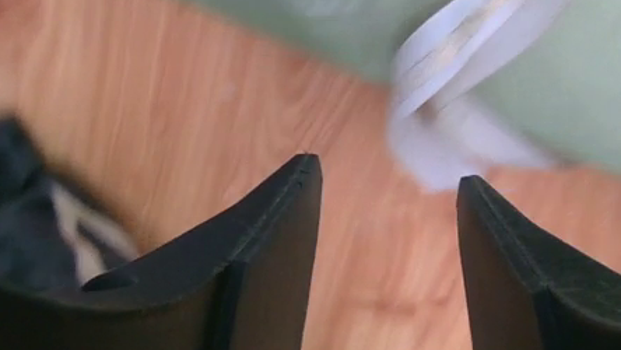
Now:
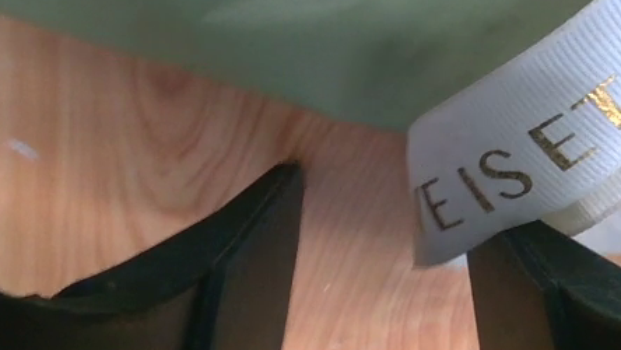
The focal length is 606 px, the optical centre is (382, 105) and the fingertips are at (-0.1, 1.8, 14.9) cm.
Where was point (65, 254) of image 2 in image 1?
[233, 152]
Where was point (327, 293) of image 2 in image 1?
[356, 184]
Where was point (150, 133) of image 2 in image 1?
[283, 87]
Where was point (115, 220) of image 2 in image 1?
[260, 135]
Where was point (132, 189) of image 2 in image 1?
[270, 118]
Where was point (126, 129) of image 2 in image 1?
[274, 85]
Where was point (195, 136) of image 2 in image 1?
[303, 90]
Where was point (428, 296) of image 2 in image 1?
[408, 194]
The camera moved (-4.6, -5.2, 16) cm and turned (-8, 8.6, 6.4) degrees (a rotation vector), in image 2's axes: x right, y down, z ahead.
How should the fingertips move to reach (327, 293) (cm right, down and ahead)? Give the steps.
In image 1: (356, 184)
Lens distortion: small
With the camera's turn undone = (356, 184) rotated by (8, -8.6, -6.4) degrees = (269, 107)
Parallax in y = 107 - 293 = -186 px
Pixels from centre = 107 - 105 = 2 px
Depth = (focal length * move down - pixels from centre * move ahead) / parallax = (606 * (-5.2) - 2 * 16) / (-186) = (-3151.2 - 32) / (-186) = -3183.2 / (-186) = 17.1 cm
Right of the camera = (x - centre x) * depth / focal length = (327 - 382) * 17.1 / 606 = -1.6 cm
Down from the camera = (y - centre y) * depth / focal length = (293 - 105) * 17.1 / 606 = 5.3 cm
From the fingertips = (right, down, depth) - fingertips = (-1.6, 5.3, 17.1) - (-0.1, 1.8, 14.9) = (-1.5, 3.5, 2.2) cm
Between the fingers? no
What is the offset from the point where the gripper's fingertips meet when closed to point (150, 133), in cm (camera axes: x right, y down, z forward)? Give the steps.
In image 1: (283, 87)
Lens distortion: small
With the camera's turn undone = (283, 87) rotated by (8, -8.6, -6.4) degrees = (178, 16)
Parallax in y = 16 - 133 = -117 px
Pixels from centre = 16 - 105 = -89 px
Depth = (focal length * move down - pixels from centre * move ahead) / parallax = (606 * (-5.2) - (-89) * 16) / (-117) = (-3151.2 - (-1424)) / (-117) = -1727.2 / (-117) = 14.8 cm
Right of the camera = (x - centre x) * depth / focal length = (150 - 382) * 14.8 / 606 = -5.7 cm
Down from the camera = (y - centre y) * depth / focal length = (133 - 105) * 14.8 / 606 = 0.7 cm
From the fingertips = (right, down, depth) - fingertips = (-5.7, 0.7, 14.8) - (-0.1, 1.8, 14.9) = (-5.6, -1.1, -0.1) cm
Between the fingers? no
